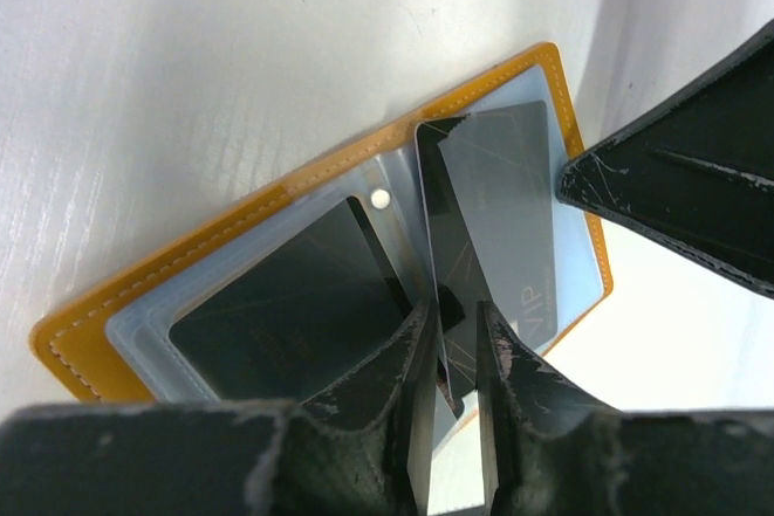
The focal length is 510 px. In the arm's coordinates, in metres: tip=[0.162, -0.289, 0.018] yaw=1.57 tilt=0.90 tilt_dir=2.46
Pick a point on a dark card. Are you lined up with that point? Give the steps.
Dark card: pixel (307, 312)
Where the gripper would land, going straight down: (443, 307)
Offset right in the picture ≈ -0.041 m
Offset up in the picture ≈ 0.007 m
Picture right, in the arm's axes = (cos(yaw), sin(yaw)) = (cos(1.57), sin(1.57)) = (0.001, 1.000)
Picture up, in the arm's axes = (-sin(yaw), cos(yaw)) = (-1.000, 0.001)
Move = offset right × picture right + offset up × picture up = -0.041 × (0.001, 1.000) + 0.007 × (-1.000, 0.001) = (-0.007, -0.041) m
New position = tip + move = (0.162, -0.289) + (-0.007, -0.041) = (0.155, -0.330) m
Distance to move = √((-0.007)² + (-0.041)²) = 0.042 m
Lined up (within 0.02 m)? 0.042 ≥ 0.02, so no
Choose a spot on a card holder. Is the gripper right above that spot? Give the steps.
Card holder: pixel (156, 294)
Where the gripper would land, going straight down: (443, 307)
Offset right in the picture ≈ -0.073 m
Offset up in the picture ≈ 0.018 m
Picture right, in the arm's axes = (cos(yaw), sin(yaw)) = (cos(1.57), sin(1.57)) = (0.001, 1.000)
Picture up, in the arm's axes = (-sin(yaw), cos(yaw)) = (-1.000, 0.001)
Move = offset right × picture right + offset up × picture up = -0.073 × (0.001, 1.000) + 0.018 × (-1.000, 0.001) = (-0.018, -0.073) m
New position = tip + move = (0.162, -0.289) + (-0.018, -0.073) = (0.144, -0.362) m
Distance to move = √((-0.018)² + (-0.073)²) = 0.075 m
Lined up (within 0.02 m)? 0.075 ≥ 0.02, so no
